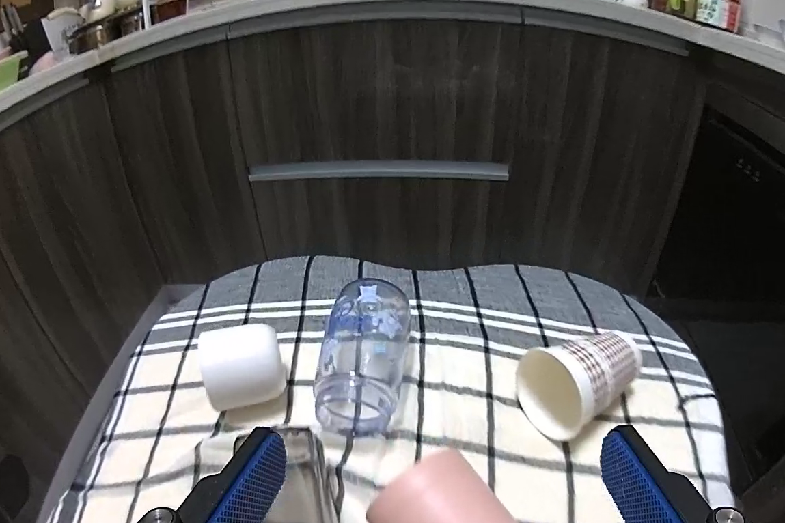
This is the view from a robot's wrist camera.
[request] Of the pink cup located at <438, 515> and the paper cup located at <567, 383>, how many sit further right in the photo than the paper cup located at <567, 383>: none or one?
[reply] None.
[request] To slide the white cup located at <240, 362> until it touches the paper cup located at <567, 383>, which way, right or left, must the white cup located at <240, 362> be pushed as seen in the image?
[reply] Right.
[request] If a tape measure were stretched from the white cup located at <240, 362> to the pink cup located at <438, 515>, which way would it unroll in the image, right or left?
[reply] Right.
